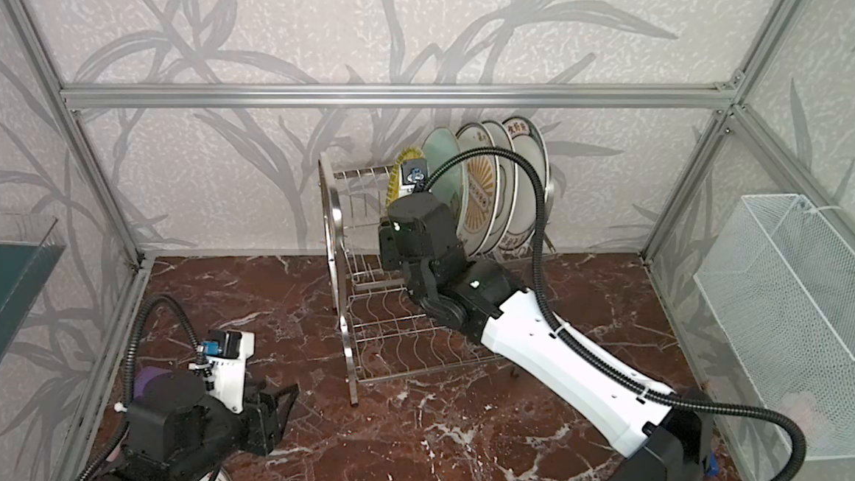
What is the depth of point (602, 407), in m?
0.505
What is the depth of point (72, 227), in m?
1.046
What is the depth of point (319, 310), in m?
1.133
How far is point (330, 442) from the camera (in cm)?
95.3
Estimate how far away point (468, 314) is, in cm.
57.1
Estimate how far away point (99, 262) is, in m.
1.149
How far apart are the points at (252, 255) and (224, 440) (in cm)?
71.0
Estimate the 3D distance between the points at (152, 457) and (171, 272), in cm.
78.1
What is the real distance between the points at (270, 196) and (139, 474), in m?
0.755
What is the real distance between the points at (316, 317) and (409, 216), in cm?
58.3
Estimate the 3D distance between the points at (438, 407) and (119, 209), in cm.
78.7
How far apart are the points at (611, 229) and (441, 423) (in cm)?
63.9
